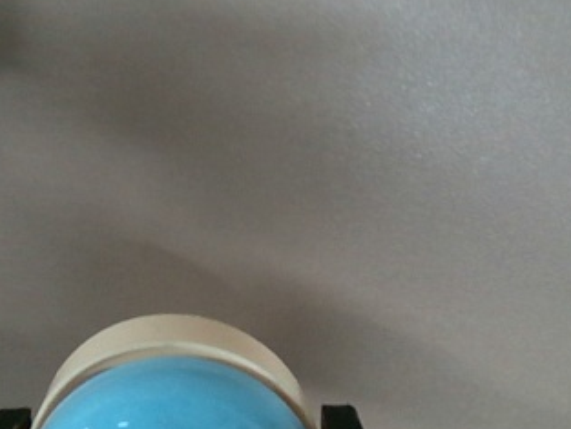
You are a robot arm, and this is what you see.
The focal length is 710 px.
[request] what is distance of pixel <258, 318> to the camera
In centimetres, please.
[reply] Looks like 20.0 centimetres.
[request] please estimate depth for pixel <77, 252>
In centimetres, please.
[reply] That's 19.5 centimetres.
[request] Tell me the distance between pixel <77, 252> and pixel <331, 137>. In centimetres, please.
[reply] Best guess: 7.7 centimetres.
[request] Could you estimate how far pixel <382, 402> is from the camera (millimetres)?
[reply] 205 millimetres, roughly.
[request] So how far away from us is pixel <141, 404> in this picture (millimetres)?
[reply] The camera is 123 millimetres from pixel <141, 404>.
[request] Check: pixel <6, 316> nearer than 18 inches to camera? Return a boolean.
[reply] true
